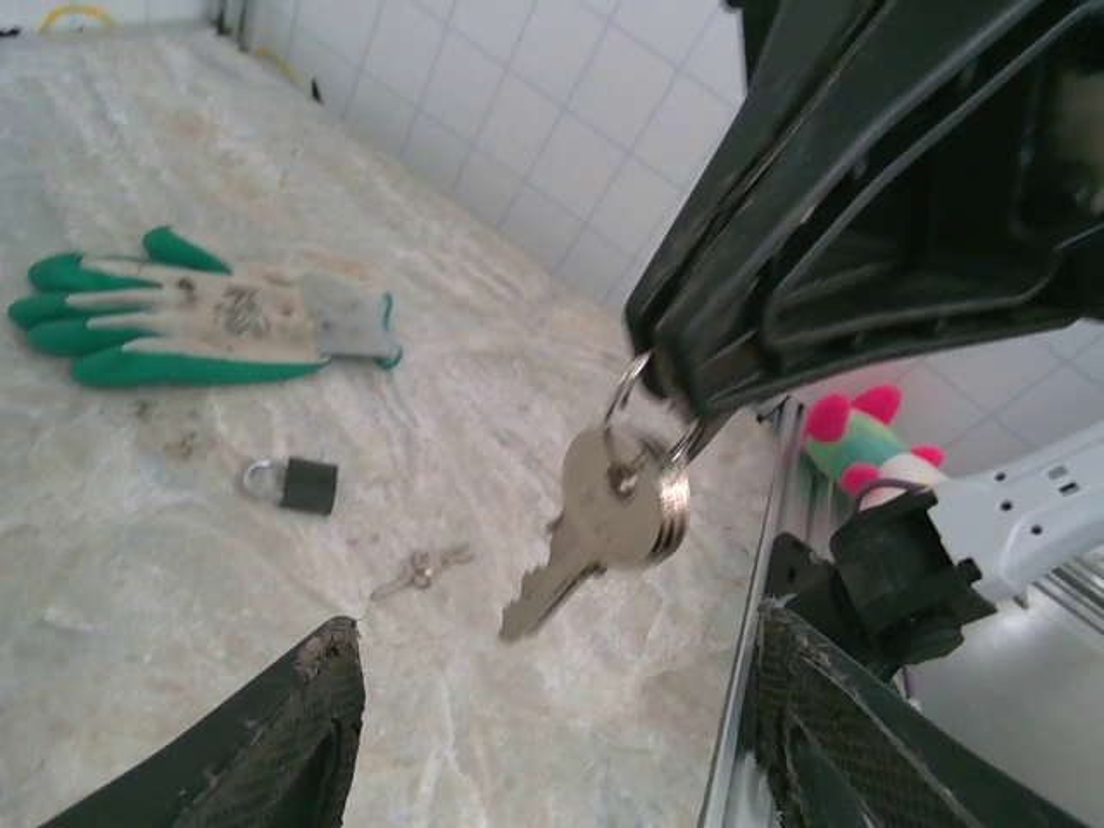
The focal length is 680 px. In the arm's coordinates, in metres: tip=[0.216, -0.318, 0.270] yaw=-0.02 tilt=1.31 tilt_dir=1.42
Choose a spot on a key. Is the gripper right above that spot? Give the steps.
Key: at (595, 526)
Spot straight below the gripper: (559, 650)
Offset right in the image ≈ -0.004 m
Offset up in the image ≈ 0.008 m
Image right, in the arm's axes = (cos(yaw), sin(yaw)) = (cos(-0.02), sin(-0.02)) = (1.000, -0.020)
Image up, in the arm's axes = (-sin(yaw), cos(yaw)) = (0.020, 1.000)
Move = offset right * image right + offset up * image up = -0.004 * (1.000, -0.020) + 0.008 * (0.020, 1.000) = (-0.004, 0.008) m
Target = tip + move = (0.216, -0.318) + (-0.004, 0.008) = (0.212, -0.310) m
Length of the move = sqrt((-0.004)^2 + 0.008^2) = 0.009 m
Lined up (within 0.02 m)? 0.009 < 0.02, so yes
